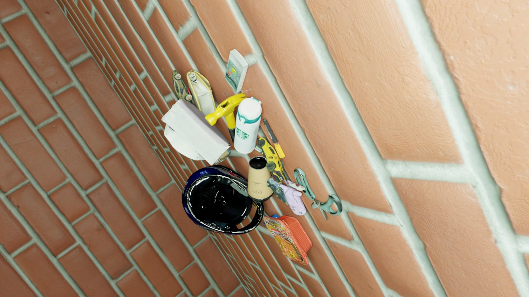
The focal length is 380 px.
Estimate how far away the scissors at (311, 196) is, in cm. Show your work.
Edge pixels: (294, 172), (341, 212)
Actual size across the line of sight: about 16.3 cm
Size in pixels = sqrt((341 - 294)^2 + (212 - 172)^2) = 62 px
Depth = focal length * actual size / size in pixels = 380 * 16.3 / 62 = 99.9 cm
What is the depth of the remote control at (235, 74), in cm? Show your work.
Edge pixels: (234, 49), (236, 94)
Actual size across the line of sight: about 11.5 cm
Size in pixels = sqrt((236 - 234)^2 + (94 - 49)^2) = 45 px
Depth = focal length * actual size / size in pixels = 380 * 11.5 / 45 = 97.1 cm
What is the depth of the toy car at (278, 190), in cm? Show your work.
Edge pixels: (267, 180), (287, 204)
Actual size across the line of sight: about 9.6 cm
Size in pixels = sqrt((287 - 267)^2 + (204 - 180)^2) = 31 px
Depth = focal length * actual size / size in pixels = 380 * 9.6 / 31 = 117.7 cm
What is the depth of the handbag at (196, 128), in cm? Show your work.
Edge pixels: (168, 110), (219, 161)
Actual size across the line of sight: about 21.4 cm
Size in pixels = sqrt((219 - 168)^2 + (161 - 110)^2) = 72 px
Depth = focal length * actual size / size in pixels = 380 * 21.4 / 72 = 112.9 cm
